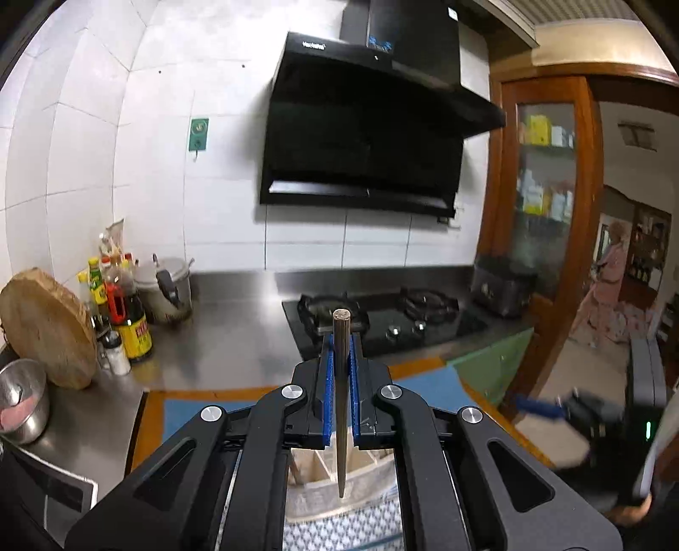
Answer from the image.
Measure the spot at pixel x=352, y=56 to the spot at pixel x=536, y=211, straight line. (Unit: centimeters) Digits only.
115.4
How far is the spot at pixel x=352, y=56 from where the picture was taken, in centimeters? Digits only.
54.9
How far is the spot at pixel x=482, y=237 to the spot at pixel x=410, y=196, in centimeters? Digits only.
60.2
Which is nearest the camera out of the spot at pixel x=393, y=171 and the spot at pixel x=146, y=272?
spot at pixel x=146, y=272
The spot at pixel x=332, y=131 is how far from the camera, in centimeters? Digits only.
85.1
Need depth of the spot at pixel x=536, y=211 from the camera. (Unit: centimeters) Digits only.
106.7
